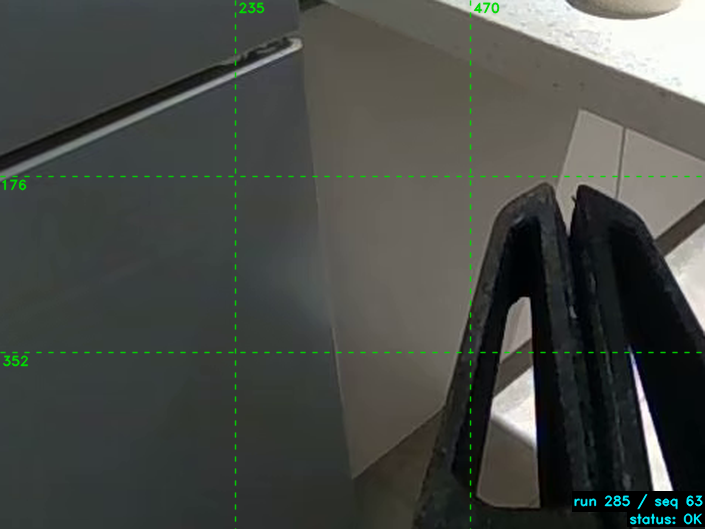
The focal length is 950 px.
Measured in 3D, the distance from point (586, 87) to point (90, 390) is 44 cm.
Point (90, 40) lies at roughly 63 cm from the camera.
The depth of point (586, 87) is 60 cm.
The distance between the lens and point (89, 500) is 81 cm.
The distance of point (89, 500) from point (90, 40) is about 38 cm.
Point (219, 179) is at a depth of 75 cm.
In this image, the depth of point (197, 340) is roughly 81 cm.
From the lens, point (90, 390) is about 76 cm away.
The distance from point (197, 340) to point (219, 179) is 14 cm.
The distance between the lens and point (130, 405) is 79 cm.
